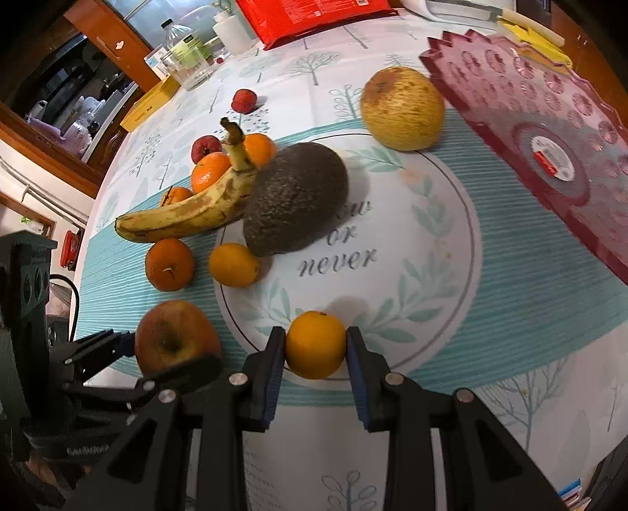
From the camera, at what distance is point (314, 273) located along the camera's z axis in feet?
0.53

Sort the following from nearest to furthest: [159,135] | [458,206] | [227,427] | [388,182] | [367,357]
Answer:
[227,427] → [367,357] → [458,206] → [388,182] → [159,135]

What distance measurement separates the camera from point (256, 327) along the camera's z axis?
162 millimetres

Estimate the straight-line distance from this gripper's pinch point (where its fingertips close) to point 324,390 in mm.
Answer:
39

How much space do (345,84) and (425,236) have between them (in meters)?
0.20

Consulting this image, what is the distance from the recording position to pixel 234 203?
163 mm

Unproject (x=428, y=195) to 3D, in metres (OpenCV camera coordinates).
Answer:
(0.081, -0.053, 0.150)

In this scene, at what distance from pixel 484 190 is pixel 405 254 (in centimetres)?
8.5

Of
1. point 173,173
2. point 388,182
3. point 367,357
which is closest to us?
point 367,357

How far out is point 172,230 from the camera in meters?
0.17

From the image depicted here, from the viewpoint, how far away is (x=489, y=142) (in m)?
0.08

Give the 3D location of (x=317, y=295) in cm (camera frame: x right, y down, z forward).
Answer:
(0.2, 1.6, 15.5)

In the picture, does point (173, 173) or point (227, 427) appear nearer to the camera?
point (227, 427)

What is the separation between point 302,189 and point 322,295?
6.7 centimetres

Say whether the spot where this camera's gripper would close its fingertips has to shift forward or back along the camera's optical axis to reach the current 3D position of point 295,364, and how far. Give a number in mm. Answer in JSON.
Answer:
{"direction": "back", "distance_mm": 24}

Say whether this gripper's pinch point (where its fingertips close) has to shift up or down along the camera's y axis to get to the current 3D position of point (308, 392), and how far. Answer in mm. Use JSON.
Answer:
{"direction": "down", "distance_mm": 41}

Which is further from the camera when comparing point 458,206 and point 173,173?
point 173,173

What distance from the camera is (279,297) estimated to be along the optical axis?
16.3cm

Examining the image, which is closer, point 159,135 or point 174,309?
point 174,309

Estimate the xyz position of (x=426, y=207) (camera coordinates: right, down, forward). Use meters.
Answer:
(0.077, -0.043, 0.149)

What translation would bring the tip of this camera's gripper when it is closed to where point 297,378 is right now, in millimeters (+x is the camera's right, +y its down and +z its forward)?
(-12, 33, 15)

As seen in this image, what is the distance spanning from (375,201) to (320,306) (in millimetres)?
82

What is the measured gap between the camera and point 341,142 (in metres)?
0.19

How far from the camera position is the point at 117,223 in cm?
14.3

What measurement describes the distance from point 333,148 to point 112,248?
347 mm

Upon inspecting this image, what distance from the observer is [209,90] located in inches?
12.67

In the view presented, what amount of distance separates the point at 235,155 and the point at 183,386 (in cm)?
13.5
